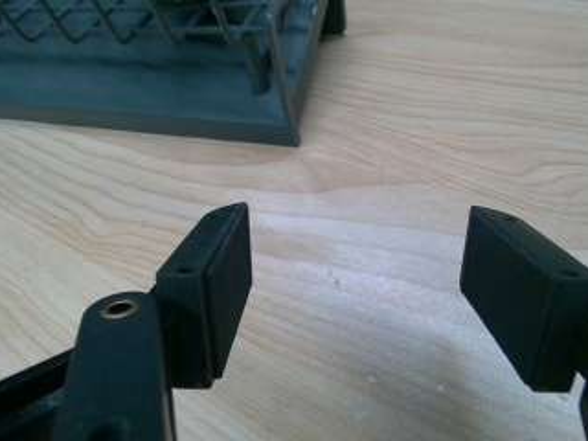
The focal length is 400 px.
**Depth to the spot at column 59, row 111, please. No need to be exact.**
22 centimeters

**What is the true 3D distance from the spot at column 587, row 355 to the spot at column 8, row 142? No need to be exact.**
28 centimeters

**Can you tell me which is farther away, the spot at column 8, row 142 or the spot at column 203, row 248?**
The spot at column 8, row 142

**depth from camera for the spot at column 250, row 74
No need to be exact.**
18 centimeters

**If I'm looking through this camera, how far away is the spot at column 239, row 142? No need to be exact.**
19 centimeters

